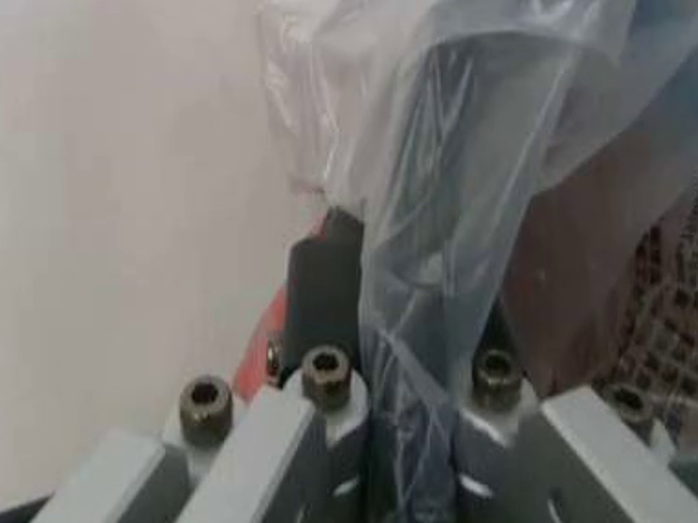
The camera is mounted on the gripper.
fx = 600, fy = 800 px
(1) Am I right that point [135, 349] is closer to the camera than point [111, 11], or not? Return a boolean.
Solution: False
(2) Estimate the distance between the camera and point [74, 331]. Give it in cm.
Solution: 47.5
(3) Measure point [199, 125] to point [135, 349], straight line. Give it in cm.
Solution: 16.1
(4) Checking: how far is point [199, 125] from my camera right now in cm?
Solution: 43.4
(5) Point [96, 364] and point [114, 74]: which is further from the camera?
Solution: point [96, 364]
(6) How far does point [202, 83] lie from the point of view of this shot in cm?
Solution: 42.2
